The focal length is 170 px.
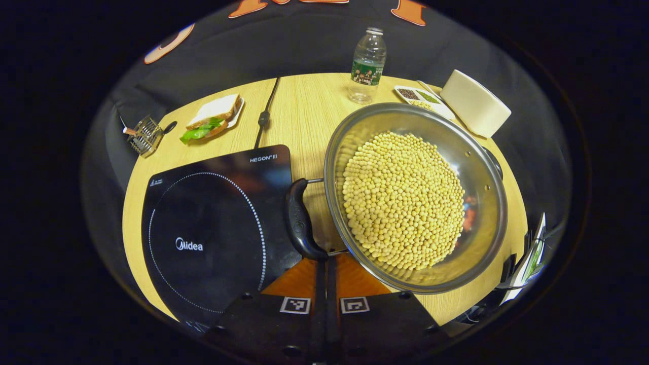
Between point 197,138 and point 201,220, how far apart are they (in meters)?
0.13

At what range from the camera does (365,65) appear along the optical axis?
150 millimetres

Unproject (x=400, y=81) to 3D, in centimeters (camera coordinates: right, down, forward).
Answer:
(18.5, -28.0, 28.0)

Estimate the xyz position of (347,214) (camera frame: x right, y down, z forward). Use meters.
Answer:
(0.019, 0.029, 0.131)

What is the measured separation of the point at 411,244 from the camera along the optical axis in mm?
118

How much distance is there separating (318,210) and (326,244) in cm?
3.4

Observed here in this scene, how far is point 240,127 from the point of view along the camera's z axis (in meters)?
0.18

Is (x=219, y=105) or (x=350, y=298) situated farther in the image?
(x=219, y=105)

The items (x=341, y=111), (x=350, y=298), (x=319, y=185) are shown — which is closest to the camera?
(x=350, y=298)

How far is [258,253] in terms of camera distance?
0.09m

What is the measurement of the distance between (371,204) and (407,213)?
37 millimetres

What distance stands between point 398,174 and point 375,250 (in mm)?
87

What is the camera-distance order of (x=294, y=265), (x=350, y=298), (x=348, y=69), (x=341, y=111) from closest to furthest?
(x=350, y=298)
(x=294, y=265)
(x=341, y=111)
(x=348, y=69)

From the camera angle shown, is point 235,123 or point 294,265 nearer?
point 294,265

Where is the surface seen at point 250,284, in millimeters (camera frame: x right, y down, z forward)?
(-50, 77, 80)

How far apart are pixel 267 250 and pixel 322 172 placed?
3.78 inches

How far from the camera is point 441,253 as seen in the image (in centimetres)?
11.3

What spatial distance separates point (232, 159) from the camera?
0.392ft

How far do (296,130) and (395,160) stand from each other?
0.395 feet

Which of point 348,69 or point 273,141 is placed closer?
point 273,141

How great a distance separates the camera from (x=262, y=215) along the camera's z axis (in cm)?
10.3

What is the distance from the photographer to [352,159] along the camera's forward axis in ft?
0.50

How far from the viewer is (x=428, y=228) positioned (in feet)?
0.41
